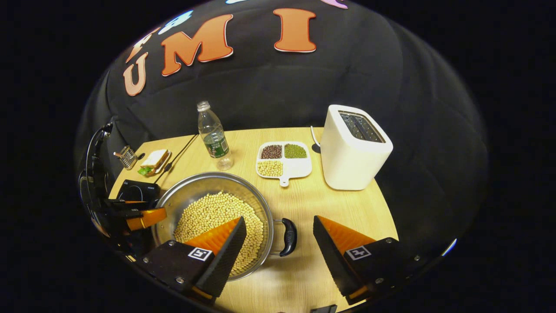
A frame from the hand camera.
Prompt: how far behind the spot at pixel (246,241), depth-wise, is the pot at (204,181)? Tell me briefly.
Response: The pot at (204,181) sits 6.2 cm further back.

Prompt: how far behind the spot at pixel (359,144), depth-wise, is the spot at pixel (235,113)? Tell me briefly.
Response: The spot at pixel (235,113) sits 35.6 cm further back.

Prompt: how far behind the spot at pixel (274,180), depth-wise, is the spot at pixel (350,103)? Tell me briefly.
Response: The spot at pixel (350,103) sits 15.5 cm further back.

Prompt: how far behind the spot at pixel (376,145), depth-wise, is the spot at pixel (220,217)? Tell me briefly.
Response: The spot at pixel (220,217) sits 5.2 cm further back.

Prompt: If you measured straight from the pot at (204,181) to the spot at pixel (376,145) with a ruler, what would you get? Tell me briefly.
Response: Straight line: 37.0 cm.

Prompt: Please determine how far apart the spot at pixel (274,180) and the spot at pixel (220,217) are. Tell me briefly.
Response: Close to 17.6 cm.

